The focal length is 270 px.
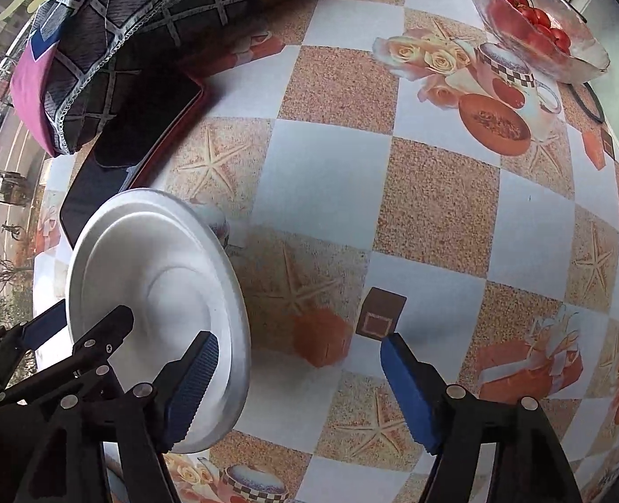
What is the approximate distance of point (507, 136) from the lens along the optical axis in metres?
0.127

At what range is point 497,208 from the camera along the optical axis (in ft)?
0.421

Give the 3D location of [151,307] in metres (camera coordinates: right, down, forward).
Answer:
(-0.098, 0.034, 0.148)

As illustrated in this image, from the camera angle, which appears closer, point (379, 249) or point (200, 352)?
point (200, 352)

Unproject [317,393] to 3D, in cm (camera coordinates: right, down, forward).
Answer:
(0.5, 8.0, 14.1)

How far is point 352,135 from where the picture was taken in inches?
5.65

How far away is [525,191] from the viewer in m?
0.125

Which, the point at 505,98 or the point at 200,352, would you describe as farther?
the point at 505,98

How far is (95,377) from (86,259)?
9.1 cm

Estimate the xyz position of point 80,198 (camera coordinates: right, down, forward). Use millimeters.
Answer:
(-188, -47, 165)

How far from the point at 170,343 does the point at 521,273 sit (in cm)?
21.4

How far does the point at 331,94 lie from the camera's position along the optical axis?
0.146 metres

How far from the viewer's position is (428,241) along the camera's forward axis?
135 millimetres

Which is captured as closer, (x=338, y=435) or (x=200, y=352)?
(x=200, y=352)

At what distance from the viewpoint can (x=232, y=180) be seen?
0.154 m

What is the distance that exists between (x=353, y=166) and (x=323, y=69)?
2.83 inches

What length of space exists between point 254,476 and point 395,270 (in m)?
0.172

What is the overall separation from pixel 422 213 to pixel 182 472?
0.857 ft

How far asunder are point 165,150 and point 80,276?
0.102 m

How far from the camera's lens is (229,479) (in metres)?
0.147

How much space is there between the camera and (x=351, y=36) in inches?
5.74
